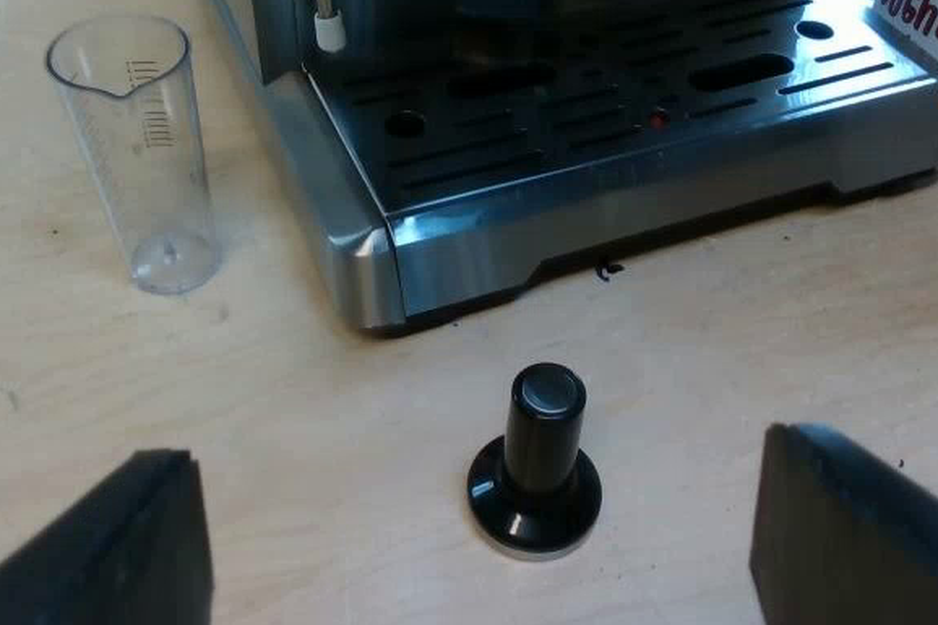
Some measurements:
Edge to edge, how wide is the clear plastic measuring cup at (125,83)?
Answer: Approximately 0.043 m.
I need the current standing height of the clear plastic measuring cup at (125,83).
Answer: It stands 0.112 m high.
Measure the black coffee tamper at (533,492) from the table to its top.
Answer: It stands 0.073 m high.
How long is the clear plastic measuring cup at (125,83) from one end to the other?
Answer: About 0.118 m.
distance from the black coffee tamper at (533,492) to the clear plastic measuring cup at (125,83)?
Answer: 0.222 m
